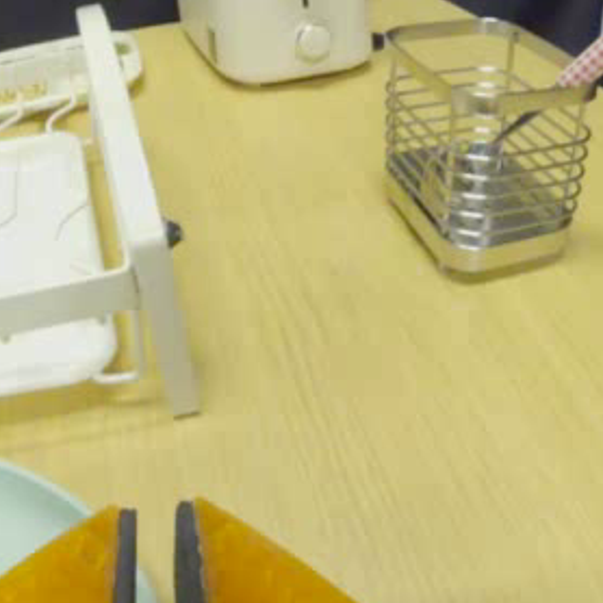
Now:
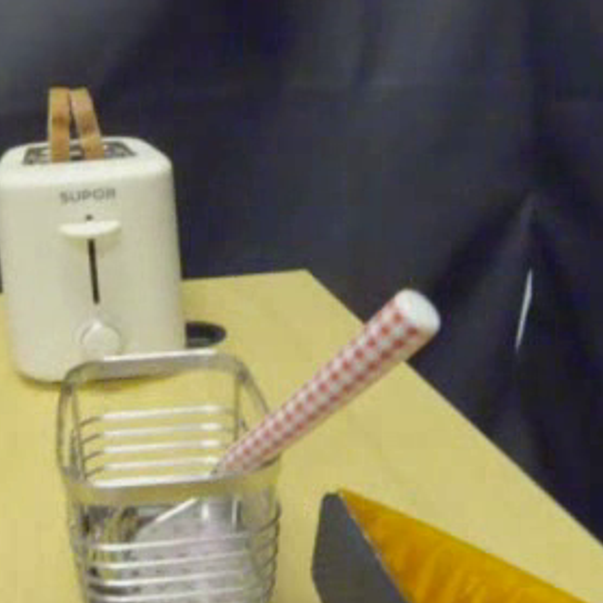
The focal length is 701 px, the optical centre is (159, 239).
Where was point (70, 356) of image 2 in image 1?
[288, 65]
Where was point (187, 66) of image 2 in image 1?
out of view
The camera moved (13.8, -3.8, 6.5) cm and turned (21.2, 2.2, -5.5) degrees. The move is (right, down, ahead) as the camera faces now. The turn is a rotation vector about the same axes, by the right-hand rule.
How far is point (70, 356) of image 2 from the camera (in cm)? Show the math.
Same point in image 1: (288, 65)
Lens distortion: too large to triangulate
Depth by eye ≈ 45.3 cm
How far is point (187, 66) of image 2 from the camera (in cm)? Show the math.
Same point in image 1: out of view, so can't triangulate
Depth by eye ≈ 77.3 cm
